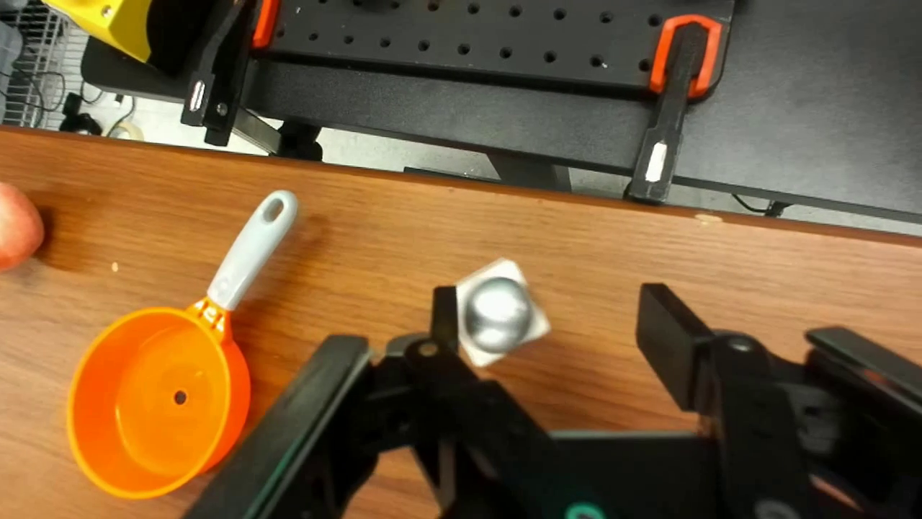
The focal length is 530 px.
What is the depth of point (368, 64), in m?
0.331
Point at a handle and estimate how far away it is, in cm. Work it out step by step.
Location: (270, 222)
Edges: (215, 302), (290, 192)
Apparent size = √((290 - 215)² + (302 - 192)²) = 133 px
Physical size ≈ 6.5 cm
Distance = focal length × physical size / apparent size = 530 × 6.5 / 133 = 25.9 cm
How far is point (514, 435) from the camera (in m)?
0.088
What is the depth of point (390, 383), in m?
0.118
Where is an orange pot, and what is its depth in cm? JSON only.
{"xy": [158, 402], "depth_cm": 28.4}
